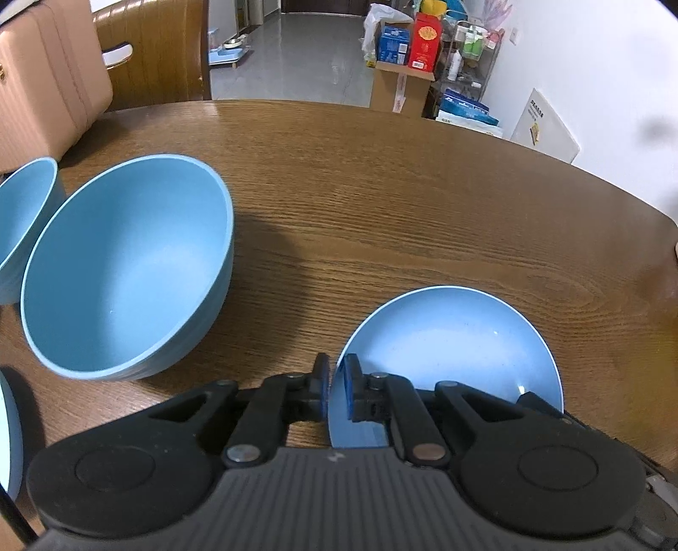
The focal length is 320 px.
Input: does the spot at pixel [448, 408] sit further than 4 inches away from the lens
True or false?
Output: False
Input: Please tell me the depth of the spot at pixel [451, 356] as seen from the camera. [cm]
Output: 18.6
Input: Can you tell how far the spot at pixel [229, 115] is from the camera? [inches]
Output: 13.0
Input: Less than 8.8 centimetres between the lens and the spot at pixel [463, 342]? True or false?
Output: False
